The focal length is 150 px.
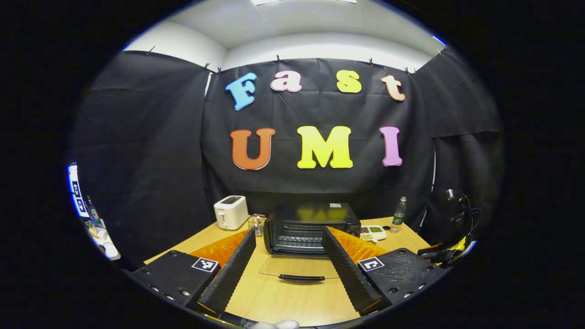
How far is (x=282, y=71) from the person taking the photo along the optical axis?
2.692 ft

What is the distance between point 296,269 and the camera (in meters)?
0.38

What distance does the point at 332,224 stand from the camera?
1.333ft

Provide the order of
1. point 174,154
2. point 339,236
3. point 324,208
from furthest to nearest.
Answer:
point 174,154
point 324,208
point 339,236

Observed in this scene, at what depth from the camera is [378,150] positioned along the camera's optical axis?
764 mm

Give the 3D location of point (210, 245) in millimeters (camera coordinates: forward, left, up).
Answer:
(93, 67, -73)

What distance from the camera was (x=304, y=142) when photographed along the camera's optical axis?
829 mm

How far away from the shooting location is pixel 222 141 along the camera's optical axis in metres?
0.89

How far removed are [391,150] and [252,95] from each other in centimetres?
98.8

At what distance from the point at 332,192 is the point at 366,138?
425 millimetres

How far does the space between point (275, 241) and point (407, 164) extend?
3.027 feet

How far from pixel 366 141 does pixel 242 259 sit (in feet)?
2.92

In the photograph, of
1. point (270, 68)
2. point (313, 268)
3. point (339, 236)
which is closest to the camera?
point (339, 236)

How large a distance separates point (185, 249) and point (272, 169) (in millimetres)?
677

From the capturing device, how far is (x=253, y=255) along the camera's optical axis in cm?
45.4

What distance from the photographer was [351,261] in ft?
0.24

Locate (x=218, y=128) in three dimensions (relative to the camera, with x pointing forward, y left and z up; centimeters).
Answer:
(88.3, 49.8, 31.6)

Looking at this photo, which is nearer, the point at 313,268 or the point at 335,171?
the point at 313,268

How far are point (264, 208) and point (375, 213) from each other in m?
0.71

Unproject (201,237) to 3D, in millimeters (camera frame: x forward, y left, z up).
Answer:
(514, 412, -362)

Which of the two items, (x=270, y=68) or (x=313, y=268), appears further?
(x=270, y=68)

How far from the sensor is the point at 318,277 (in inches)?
12.96

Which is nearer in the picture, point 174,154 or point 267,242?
point 267,242
